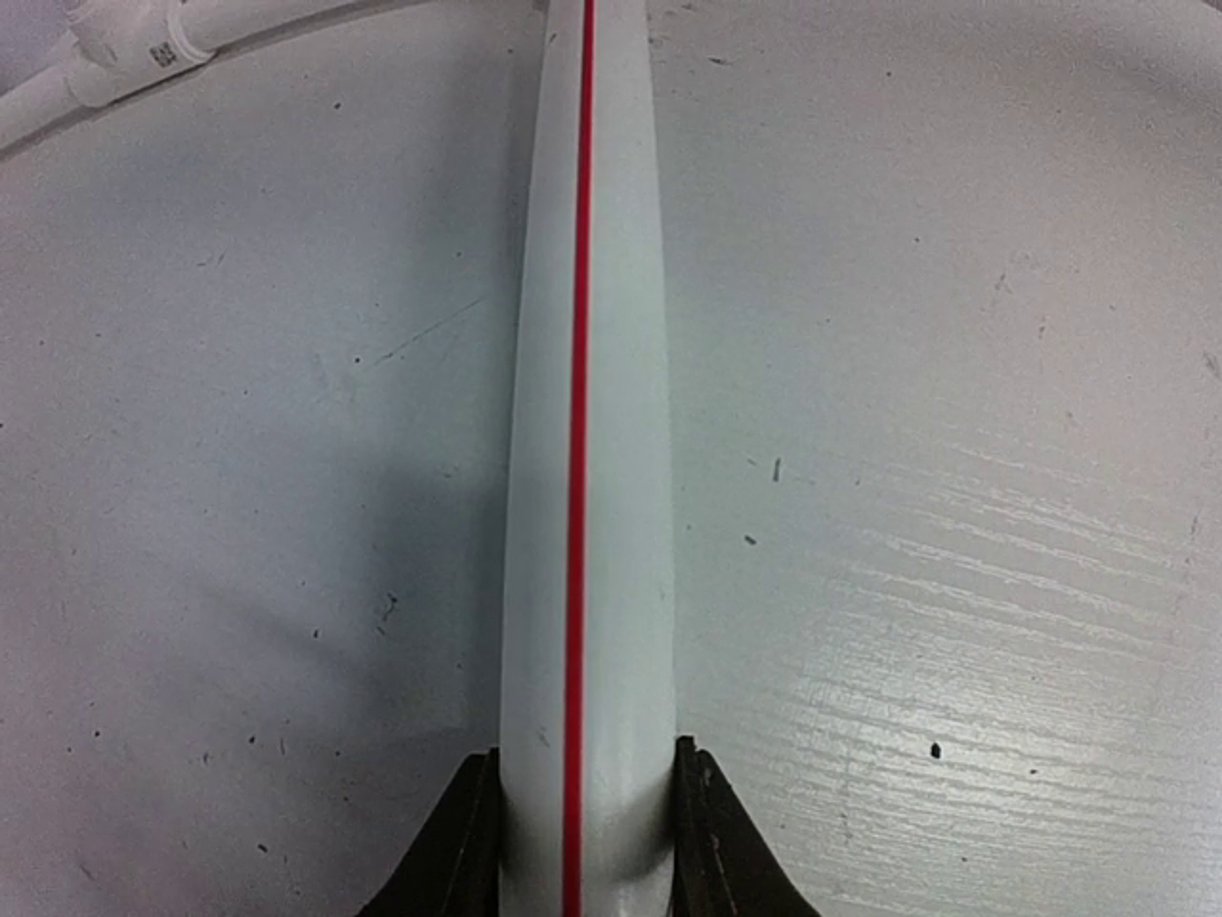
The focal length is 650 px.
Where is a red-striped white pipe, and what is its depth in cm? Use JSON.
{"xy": [587, 682], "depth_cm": 8.8}
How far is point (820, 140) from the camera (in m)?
0.13
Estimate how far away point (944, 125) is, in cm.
13.2
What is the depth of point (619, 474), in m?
0.10
